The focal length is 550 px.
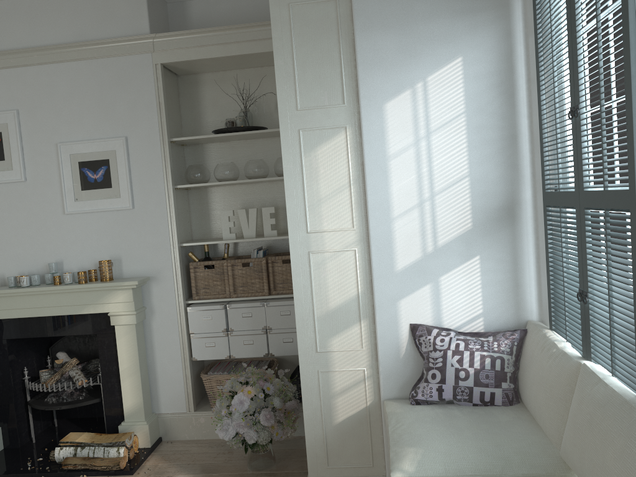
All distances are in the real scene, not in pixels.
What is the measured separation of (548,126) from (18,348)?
3782mm

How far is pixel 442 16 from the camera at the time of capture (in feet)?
8.46

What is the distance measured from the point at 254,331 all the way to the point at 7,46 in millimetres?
2619

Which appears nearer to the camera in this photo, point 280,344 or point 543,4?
point 543,4

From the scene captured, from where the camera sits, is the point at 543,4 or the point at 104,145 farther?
the point at 104,145

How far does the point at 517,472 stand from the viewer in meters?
1.94

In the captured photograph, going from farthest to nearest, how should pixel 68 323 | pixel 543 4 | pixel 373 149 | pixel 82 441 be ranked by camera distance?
pixel 68 323 → pixel 82 441 → pixel 373 149 → pixel 543 4

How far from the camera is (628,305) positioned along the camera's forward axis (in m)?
1.70

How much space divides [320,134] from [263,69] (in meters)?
1.58

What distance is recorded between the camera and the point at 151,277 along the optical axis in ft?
12.7

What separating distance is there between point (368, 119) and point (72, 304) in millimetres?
2426

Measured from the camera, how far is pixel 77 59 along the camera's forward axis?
3.77m

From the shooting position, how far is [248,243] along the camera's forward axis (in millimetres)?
4158

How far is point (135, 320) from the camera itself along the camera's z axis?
3716 millimetres

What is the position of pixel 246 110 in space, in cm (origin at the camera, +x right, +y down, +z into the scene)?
(-51, -91, 392)

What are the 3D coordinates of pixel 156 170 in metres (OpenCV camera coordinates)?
(-1.11, -0.47, 3.80)

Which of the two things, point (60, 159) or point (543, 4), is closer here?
point (543, 4)

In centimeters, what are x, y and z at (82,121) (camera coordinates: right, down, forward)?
(-163, -81, 382)

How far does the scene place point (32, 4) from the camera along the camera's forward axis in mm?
3792

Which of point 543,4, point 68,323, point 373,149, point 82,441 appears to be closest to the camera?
point 543,4

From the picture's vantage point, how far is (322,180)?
2.73m

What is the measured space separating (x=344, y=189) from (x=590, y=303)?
1226 mm

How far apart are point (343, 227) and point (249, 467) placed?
1702 mm
